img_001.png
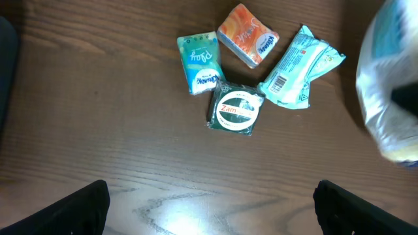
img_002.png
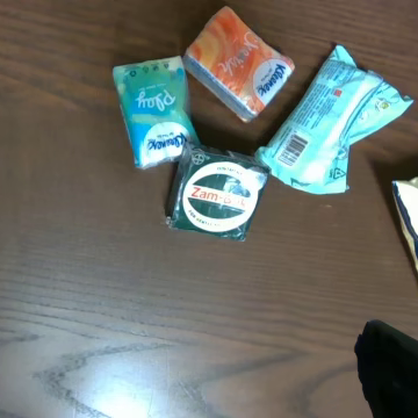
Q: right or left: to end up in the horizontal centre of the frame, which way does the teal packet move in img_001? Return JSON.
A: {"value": "left"}
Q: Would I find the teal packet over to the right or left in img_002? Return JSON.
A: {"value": "right"}
